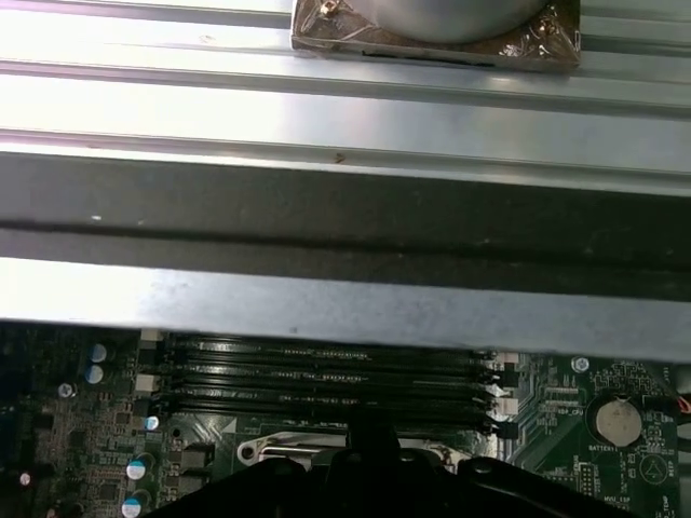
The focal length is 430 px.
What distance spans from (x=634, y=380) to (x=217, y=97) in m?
0.252

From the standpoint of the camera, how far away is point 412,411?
18.6 centimetres

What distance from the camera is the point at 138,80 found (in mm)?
237

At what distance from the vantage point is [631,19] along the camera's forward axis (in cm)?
24.8

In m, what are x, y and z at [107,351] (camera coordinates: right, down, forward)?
(-0.104, 0.038, 0.187)

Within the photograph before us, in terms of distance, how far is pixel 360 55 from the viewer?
0.786 feet

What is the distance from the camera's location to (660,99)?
0.241 metres

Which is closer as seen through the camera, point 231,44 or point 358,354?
point 358,354

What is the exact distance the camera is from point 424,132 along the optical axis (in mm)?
234

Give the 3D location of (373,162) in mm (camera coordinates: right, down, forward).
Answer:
(16, -55, 231)

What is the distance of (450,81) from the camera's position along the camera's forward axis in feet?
0.785

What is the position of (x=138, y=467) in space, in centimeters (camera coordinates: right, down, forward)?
(-8.4, 8.4, 17.5)

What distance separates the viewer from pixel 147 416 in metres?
0.171

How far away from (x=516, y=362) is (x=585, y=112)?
5.90 inches

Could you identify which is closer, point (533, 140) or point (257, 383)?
point (257, 383)

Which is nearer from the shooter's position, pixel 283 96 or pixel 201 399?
pixel 201 399

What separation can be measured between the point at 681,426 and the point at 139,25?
0.343m

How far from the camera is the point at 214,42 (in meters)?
0.241

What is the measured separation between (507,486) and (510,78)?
219mm

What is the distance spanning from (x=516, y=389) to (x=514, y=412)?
2.0 cm

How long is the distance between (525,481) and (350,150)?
178 mm
